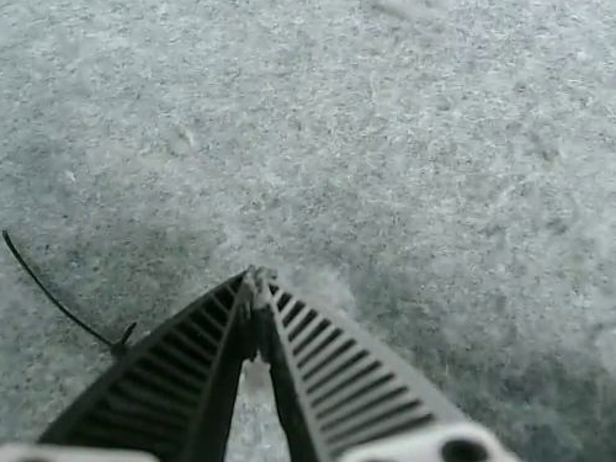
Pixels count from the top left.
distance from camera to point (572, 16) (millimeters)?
289mm

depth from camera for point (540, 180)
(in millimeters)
243mm

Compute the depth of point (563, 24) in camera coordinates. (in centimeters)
28.7cm

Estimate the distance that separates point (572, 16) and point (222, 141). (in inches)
7.6in

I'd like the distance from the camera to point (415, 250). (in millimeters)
228mm

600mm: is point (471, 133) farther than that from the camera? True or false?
False

